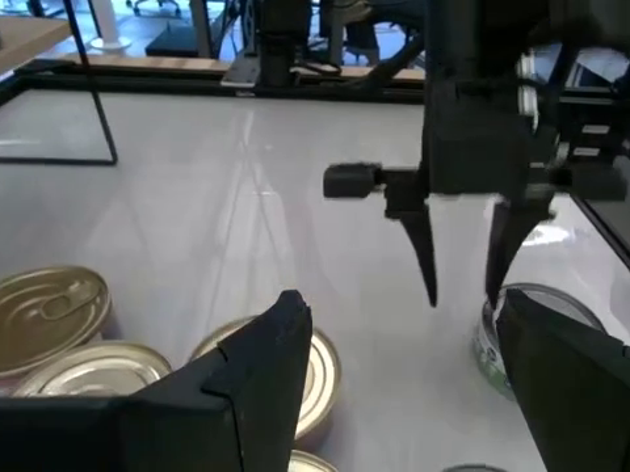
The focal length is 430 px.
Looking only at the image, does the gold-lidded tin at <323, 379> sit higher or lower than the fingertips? lower
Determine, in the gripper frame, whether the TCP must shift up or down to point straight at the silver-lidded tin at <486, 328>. down
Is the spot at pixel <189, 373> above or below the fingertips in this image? below
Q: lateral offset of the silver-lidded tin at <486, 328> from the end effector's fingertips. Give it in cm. 7.2 to the right
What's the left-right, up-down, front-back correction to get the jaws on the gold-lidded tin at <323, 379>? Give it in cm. 3.3 to the left, 9.7 down and 9.8 forward
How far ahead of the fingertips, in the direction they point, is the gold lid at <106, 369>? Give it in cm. 9.4
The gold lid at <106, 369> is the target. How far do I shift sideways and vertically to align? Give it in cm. 15.0 to the left and 8.9 down
